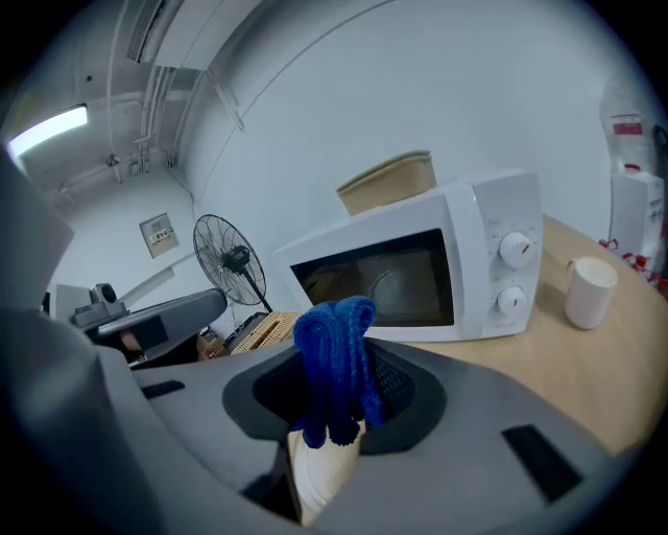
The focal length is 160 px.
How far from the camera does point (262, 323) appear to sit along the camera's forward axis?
15.84 inches

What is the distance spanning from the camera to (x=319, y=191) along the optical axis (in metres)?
1.034

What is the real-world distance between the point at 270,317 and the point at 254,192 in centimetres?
136.8

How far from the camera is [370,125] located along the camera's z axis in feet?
2.284

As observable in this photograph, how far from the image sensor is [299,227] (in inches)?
49.95

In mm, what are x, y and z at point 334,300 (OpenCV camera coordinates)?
(-2, 74, 315)

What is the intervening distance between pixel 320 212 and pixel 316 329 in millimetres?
1104

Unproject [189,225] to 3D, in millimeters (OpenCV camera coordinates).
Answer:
(-2453, -646, 2066)

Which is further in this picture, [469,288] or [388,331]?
[388,331]

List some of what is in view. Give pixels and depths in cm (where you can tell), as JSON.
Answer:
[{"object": "cloth", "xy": [335, 339], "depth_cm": 8.5}, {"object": "dark door window", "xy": [381, 284]}]

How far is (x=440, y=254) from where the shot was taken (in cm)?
17.7

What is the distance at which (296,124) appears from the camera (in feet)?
2.844

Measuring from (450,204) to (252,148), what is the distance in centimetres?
160.6

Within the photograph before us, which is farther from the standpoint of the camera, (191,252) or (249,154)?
(191,252)

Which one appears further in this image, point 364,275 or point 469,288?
point 364,275

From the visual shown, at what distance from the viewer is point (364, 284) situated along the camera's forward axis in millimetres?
258

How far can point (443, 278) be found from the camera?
7.49 inches

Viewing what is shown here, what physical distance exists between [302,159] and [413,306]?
1145mm
